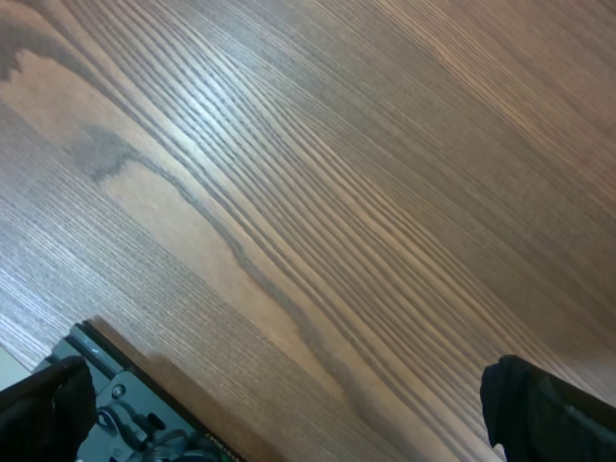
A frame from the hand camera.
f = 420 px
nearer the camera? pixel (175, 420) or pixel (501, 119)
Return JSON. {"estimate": "pixel (175, 420)"}
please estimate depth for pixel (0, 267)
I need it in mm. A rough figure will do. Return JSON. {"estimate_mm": 323}
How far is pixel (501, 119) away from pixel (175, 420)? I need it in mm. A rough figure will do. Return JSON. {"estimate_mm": 357}
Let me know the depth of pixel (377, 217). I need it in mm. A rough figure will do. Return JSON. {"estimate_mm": 348}
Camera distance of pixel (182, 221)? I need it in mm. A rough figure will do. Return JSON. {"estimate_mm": 337}
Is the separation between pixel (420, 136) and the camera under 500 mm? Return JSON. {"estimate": true}
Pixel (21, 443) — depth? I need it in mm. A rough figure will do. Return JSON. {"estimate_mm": 72}
